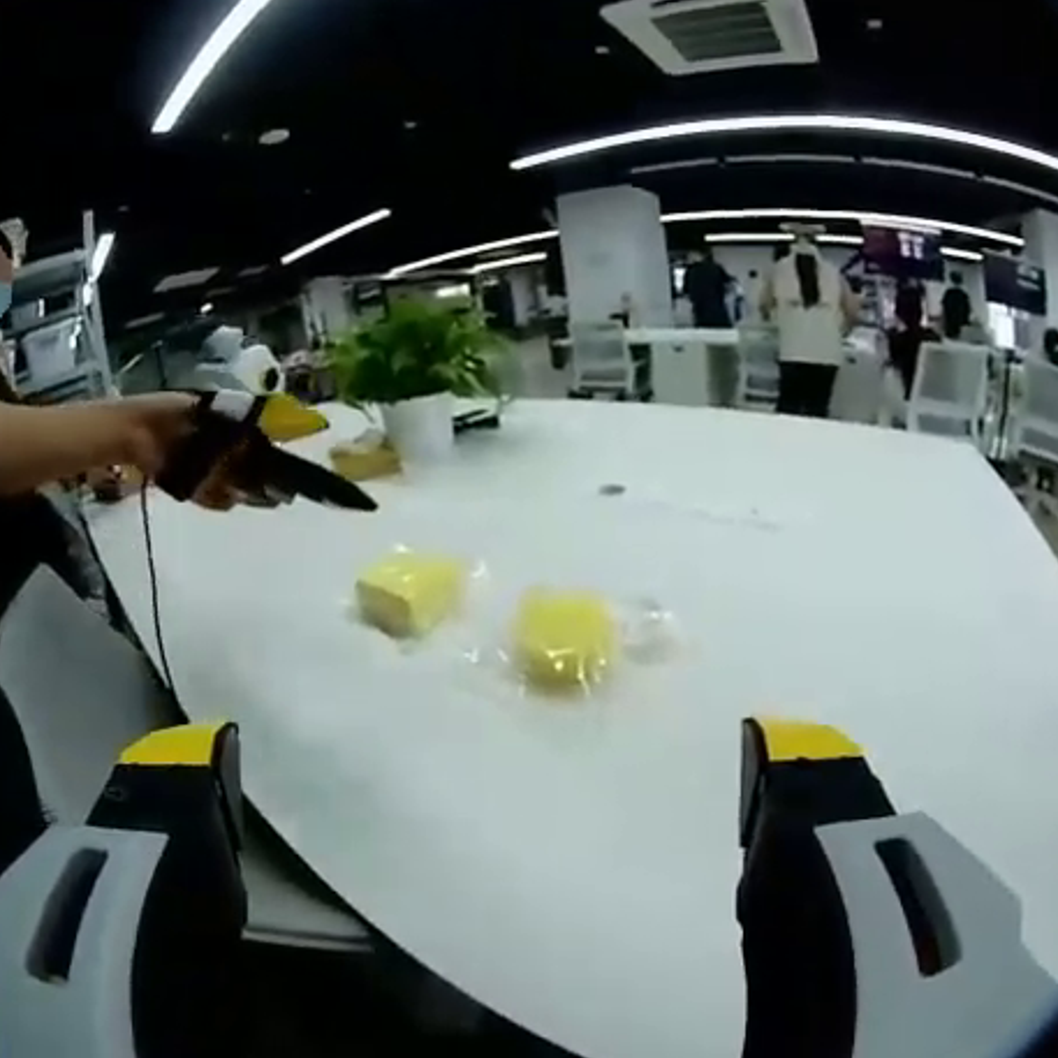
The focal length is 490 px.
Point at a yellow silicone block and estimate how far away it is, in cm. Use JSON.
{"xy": [408, 591], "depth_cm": 43.9}
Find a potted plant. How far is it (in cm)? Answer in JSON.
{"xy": [420, 357], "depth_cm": 87.7}
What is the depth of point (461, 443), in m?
1.064
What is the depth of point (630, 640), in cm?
39.3
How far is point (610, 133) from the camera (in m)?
3.042
